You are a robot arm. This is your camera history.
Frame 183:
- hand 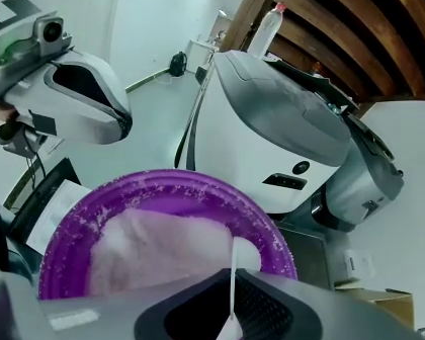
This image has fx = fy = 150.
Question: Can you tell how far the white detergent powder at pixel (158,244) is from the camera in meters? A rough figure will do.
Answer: 0.14

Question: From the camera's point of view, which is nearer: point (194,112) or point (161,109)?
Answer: point (194,112)

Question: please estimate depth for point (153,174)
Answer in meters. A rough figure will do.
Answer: 0.12

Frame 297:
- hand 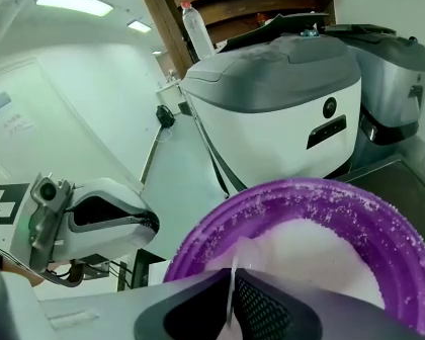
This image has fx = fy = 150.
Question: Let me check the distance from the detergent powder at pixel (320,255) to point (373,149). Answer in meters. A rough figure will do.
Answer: 0.84

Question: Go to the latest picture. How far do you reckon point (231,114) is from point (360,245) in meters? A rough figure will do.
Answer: 0.31

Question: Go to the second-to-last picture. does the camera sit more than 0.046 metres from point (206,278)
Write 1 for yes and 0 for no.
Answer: 1

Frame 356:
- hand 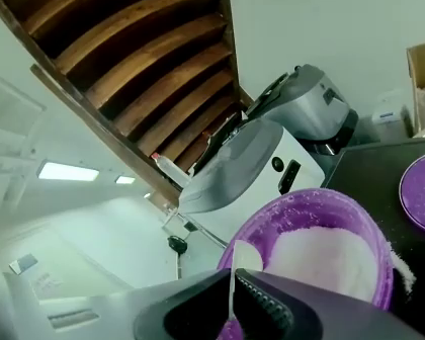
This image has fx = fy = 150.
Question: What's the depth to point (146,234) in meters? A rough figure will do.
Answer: 3.19

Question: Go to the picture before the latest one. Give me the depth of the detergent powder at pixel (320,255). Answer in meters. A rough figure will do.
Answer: 0.10

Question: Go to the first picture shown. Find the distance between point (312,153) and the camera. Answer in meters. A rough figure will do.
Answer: 0.35

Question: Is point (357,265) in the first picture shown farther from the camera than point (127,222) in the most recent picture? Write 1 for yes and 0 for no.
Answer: 0

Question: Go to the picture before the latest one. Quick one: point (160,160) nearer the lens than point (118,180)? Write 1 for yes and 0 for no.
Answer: 0

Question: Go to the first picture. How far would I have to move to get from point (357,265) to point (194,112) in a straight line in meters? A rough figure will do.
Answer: 1.07

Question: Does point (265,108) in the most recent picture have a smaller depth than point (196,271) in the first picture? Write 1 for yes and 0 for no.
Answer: 0

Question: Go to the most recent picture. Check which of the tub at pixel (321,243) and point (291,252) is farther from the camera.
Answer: point (291,252)

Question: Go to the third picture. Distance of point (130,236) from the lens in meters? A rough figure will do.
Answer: 2.67

